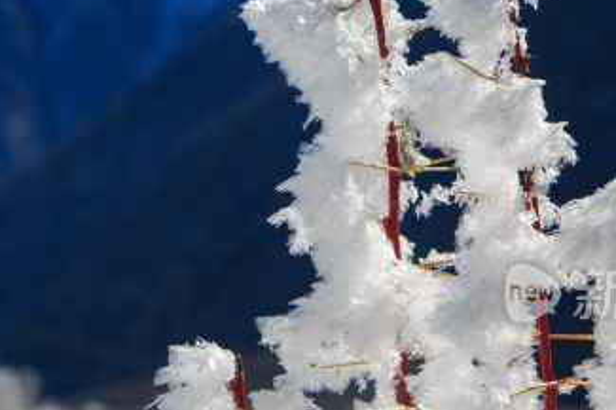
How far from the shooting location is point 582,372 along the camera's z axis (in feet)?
2.47

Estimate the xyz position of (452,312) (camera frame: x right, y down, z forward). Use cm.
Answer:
(9, 7, 67)

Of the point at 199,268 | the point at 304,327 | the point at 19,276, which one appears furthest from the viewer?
the point at 19,276

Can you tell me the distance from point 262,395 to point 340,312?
9cm

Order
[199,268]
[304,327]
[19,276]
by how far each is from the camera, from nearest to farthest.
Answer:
1. [304,327]
2. [199,268]
3. [19,276]

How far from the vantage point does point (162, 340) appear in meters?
54.9

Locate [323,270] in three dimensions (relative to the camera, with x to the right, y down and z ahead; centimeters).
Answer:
(1, 5, 75)

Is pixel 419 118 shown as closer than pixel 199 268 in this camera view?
Yes

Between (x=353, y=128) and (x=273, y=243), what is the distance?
43.3m

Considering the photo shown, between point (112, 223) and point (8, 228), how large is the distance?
1200cm

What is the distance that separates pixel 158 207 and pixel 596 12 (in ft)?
84.5

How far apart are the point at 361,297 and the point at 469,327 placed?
0.28 ft

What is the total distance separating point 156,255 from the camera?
2340 inches

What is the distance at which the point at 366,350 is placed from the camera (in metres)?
0.72

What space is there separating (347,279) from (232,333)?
1675 inches

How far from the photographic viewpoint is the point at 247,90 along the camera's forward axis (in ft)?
229

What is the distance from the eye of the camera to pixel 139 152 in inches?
2976

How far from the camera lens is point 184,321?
54133mm

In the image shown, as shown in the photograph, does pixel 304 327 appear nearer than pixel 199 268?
Yes

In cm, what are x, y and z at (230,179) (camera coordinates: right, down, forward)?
(-414, -135, 5725)

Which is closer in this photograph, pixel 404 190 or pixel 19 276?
pixel 404 190

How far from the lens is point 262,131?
5379 centimetres

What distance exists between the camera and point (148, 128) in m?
78.9
